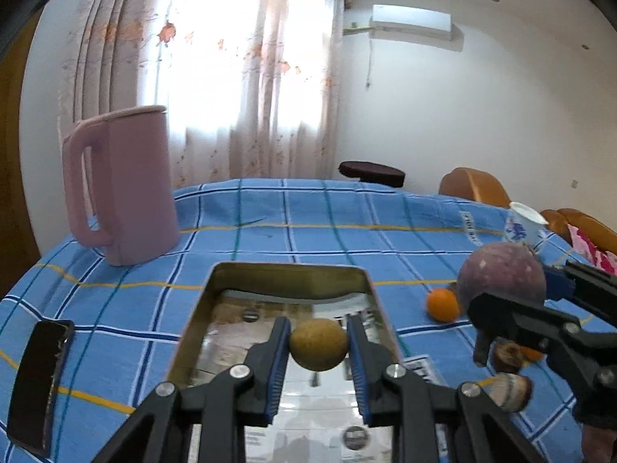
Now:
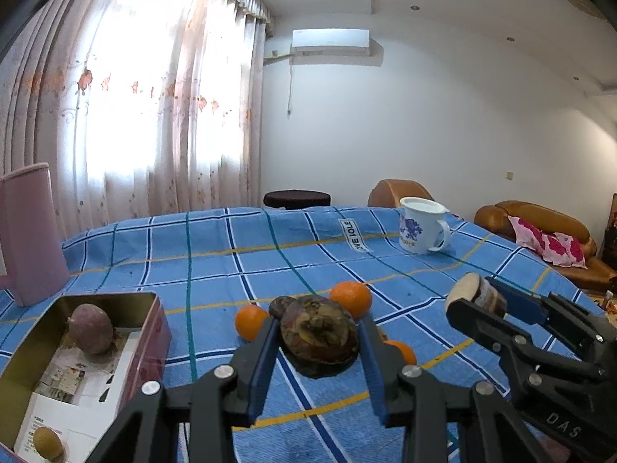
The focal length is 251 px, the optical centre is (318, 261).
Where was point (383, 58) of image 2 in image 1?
[463, 45]
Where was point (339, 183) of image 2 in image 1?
[411, 161]
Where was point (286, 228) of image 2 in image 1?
[419, 212]
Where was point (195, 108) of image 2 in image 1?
[279, 71]
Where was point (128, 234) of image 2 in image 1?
[256, 194]
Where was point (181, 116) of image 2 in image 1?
[265, 78]
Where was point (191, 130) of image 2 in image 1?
[275, 93]
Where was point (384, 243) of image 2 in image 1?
[491, 240]
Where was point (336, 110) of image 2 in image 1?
[416, 90]
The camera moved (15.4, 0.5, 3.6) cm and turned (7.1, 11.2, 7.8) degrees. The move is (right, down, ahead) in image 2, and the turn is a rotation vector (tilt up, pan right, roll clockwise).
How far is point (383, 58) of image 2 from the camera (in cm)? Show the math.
Match in image 1: (463, 45)
Lens distortion: too large to triangulate
Depth: about 191.6 cm
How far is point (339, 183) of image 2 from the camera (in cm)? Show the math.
Match in image 1: (411, 161)
Lens distortion: too large to triangulate
Depth: about 249.9 cm
